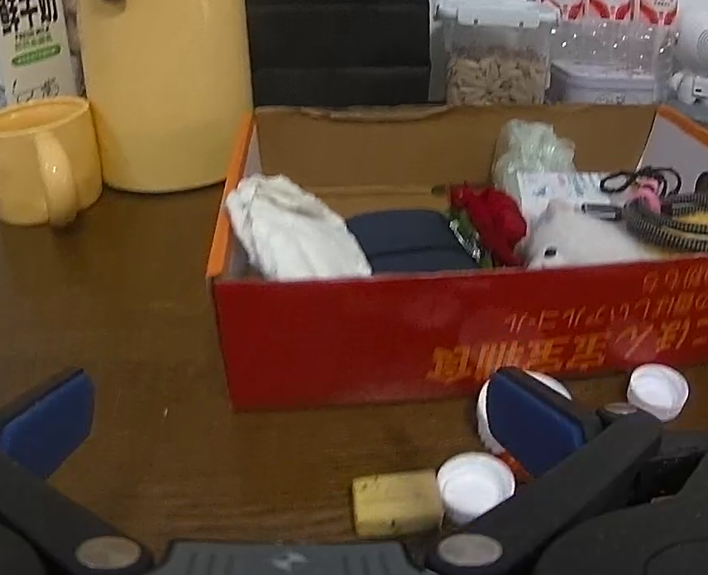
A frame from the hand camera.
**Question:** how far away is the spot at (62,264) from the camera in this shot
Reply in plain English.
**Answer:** The z-distance from the camera to the spot at (62,264) is 381 millimeters.

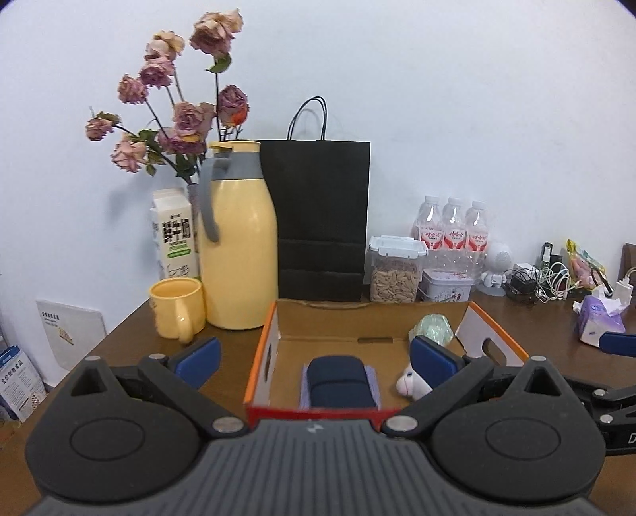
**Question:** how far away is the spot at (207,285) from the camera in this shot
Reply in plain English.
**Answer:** The z-distance from the camera to the spot at (207,285) is 482 millimeters.

